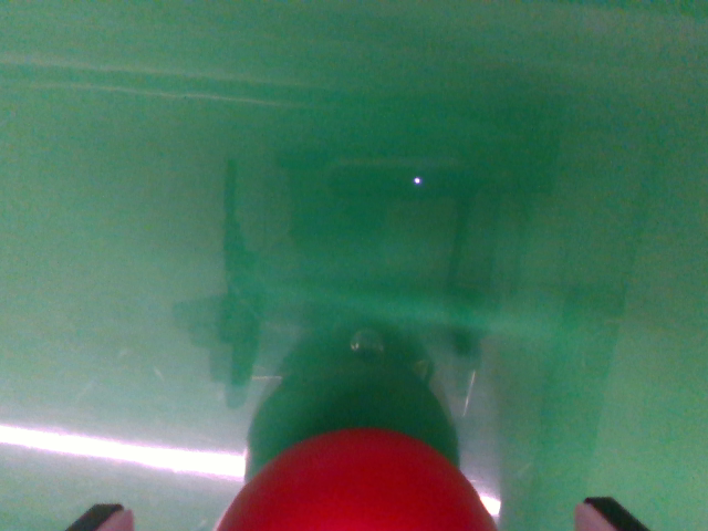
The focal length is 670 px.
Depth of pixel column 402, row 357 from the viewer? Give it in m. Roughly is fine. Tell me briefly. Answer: From where the picture was taken, pixel column 402, row 357 is about 0.20 m away.
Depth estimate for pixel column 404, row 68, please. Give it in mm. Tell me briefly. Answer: Seen from the camera, pixel column 404, row 68 lies at a depth of 185 mm.
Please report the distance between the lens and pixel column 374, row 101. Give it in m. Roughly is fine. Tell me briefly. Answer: The distance between the lens and pixel column 374, row 101 is 0.19 m.
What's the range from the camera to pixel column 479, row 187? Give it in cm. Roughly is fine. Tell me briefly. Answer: Relative to the camera, pixel column 479, row 187 sits at a depth of 19 cm.
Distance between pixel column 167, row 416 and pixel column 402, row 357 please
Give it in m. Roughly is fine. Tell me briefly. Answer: A string stretched from pixel column 167, row 416 to pixel column 402, row 357 would measure 0.07 m.
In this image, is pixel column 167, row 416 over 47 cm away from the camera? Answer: Nope
